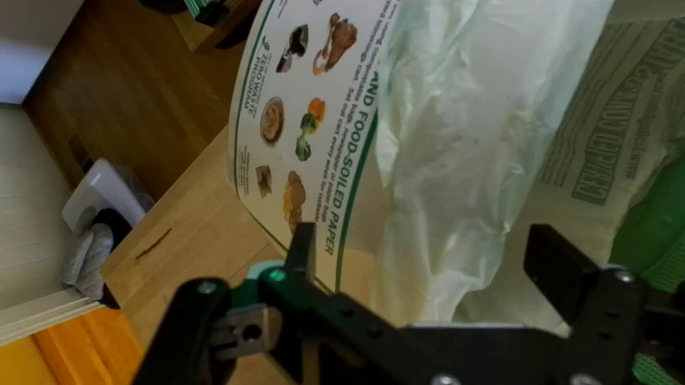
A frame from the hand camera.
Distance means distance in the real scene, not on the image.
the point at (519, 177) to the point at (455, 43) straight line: 2.1 inches.
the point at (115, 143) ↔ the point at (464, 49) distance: 88.4 inches.
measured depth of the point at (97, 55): 79.0 inches.
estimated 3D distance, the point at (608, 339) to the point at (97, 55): 96.4 inches.
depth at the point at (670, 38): 8.9 inches.
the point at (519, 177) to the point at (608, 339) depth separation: 2.0 inches.
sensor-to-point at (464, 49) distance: 5.5 inches.
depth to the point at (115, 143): 79.2 inches.
